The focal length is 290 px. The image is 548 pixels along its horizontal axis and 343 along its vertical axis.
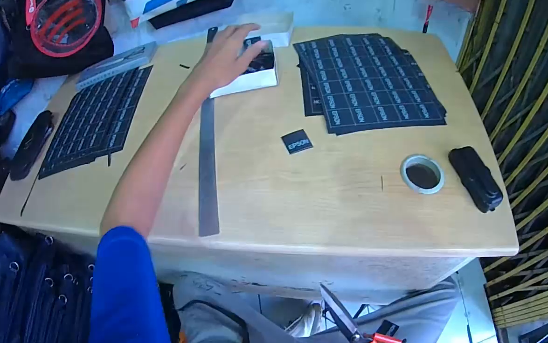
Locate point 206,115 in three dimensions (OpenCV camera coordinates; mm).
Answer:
(-125, -106, 517)

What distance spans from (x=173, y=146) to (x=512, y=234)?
480 mm

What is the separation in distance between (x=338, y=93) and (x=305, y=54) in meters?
0.150

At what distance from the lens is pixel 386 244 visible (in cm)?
33.2

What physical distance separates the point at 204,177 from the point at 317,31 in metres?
0.640

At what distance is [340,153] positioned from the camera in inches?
16.49

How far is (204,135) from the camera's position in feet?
1.594

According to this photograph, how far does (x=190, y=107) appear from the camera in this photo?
36.6 centimetres

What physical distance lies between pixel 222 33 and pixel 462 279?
116.9cm

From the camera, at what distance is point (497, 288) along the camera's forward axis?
0.793m

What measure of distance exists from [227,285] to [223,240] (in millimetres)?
491

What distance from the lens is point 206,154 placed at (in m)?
0.455

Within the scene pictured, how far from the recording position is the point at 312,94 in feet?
1.648

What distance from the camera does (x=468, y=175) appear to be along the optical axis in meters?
0.347

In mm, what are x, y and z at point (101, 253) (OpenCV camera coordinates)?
(-171, 73, 236)

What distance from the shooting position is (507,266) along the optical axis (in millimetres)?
730

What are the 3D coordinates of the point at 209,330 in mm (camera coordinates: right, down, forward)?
(-146, 335, 537)
